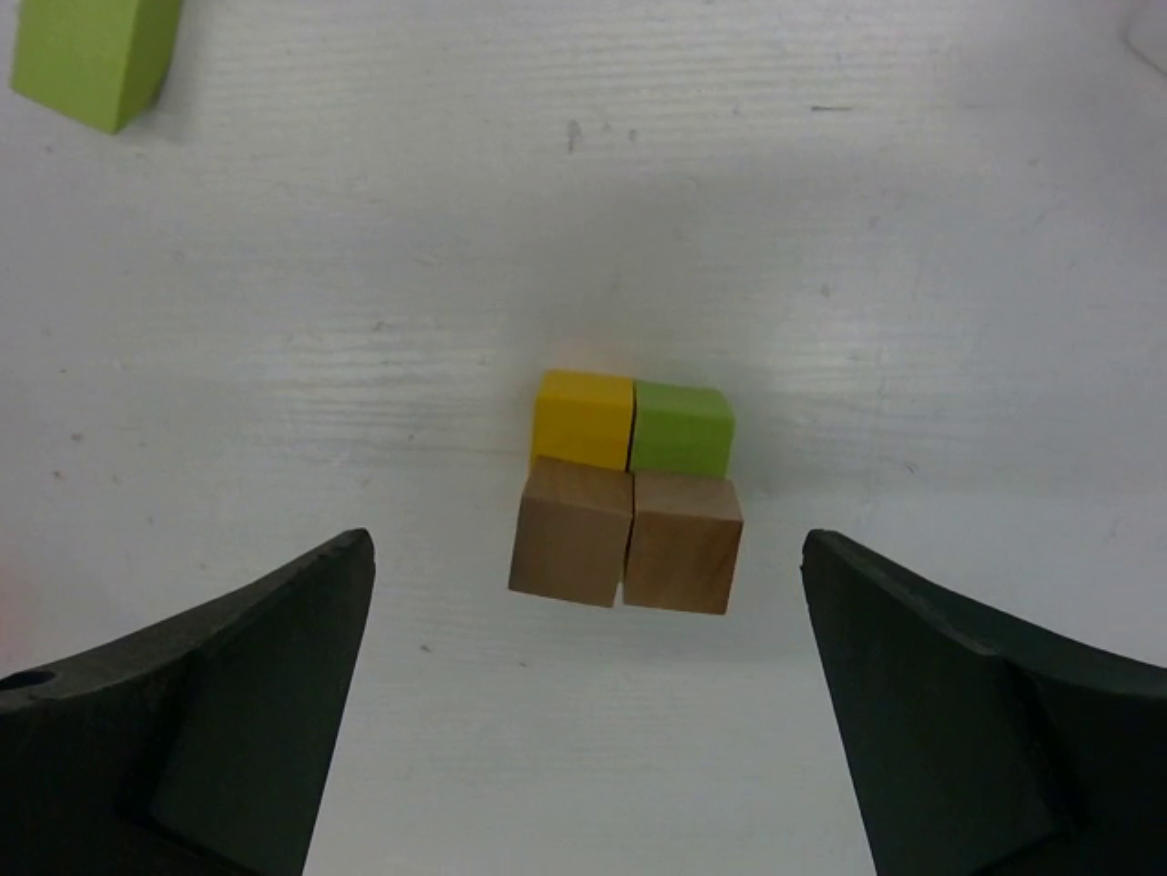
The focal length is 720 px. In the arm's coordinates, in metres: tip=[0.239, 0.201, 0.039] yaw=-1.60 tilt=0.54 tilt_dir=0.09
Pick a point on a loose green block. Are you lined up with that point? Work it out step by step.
Loose green block: pixel (95, 57)
Going straight down, the gripper lands at: (594, 518)
Offset right in the picture ≈ -0.113 m
Offset up in the picture ≈ 0.096 m
Picture right, in the arm's axes = (cos(yaw), sin(yaw)) = (cos(-1.60), sin(-1.60)) = (-0.029, -1.000)
Picture up, in the arm's axes = (-sin(yaw), cos(yaw)) = (1.000, -0.029)
Move = offset right * picture right + offset up * picture up = -0.113 * (-0.029, -1.000) + 0.096 * (1.000, -0.029) = (0.099, 0.110) m
Goal = tip + move = (0.239, 0.201) + (0.099, 0.110) = (0.338, 0.311) m
Distance to move = sqrt(0.099^2 + 0.110^2) = 0.148 m
Lined up (within 0.02 m)? 0.148 >= 0.02, so no
